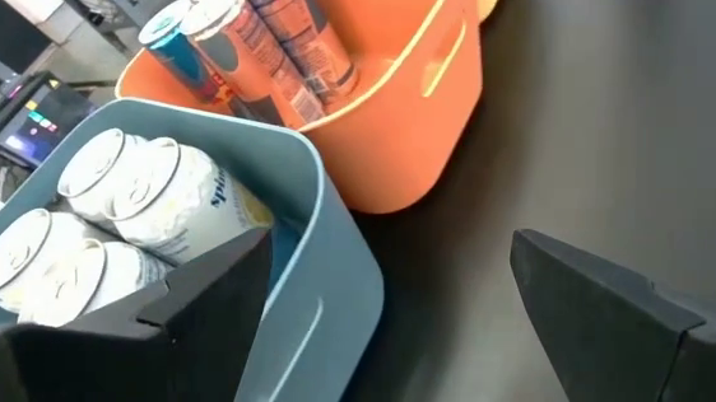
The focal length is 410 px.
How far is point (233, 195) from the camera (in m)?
0.236
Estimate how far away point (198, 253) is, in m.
0.224
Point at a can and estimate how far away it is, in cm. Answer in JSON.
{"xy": [181, 206], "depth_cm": 21.0}
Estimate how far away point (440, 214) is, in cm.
28.0
